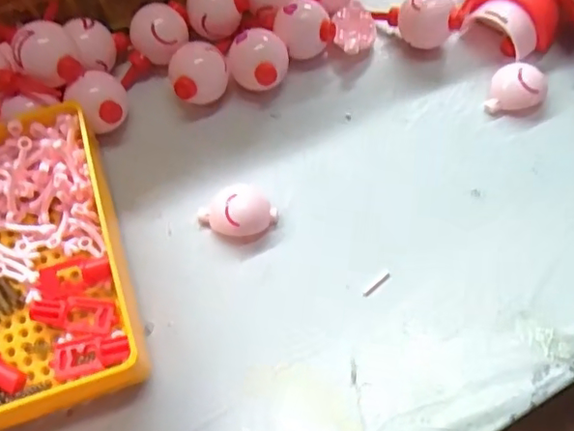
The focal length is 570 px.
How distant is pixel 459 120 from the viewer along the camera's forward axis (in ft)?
1.085

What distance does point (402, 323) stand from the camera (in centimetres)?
28.0

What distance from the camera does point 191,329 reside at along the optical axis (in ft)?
0.913

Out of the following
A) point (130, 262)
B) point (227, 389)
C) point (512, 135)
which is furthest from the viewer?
point (512, 135)

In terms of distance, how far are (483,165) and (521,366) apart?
111 mm

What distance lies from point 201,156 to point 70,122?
74 mm

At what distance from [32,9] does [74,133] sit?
10.8 centimetres

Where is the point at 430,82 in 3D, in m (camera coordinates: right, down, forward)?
(0.088, -0.081, 0.346)

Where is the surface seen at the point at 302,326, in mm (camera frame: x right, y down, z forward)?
(8, 55, 279)

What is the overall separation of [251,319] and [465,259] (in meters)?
0.114

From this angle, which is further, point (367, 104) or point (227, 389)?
point (367, 104)

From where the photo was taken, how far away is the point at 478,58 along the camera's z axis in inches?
14.00

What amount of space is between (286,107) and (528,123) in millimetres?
141

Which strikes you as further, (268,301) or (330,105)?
(330,105)

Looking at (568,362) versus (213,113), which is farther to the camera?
(213,113)

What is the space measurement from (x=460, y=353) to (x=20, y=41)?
273 millimetres

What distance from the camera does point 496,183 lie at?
313 mm

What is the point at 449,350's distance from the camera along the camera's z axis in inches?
10.72

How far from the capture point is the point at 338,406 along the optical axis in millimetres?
261

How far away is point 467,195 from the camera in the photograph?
1.018 ft

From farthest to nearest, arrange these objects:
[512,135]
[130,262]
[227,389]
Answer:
1. [512,135]
2. [130,262]
3. [227,389]

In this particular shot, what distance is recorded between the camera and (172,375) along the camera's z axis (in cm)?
26.9

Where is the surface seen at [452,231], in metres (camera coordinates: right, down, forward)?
(0.088, 0.008, 0.301)
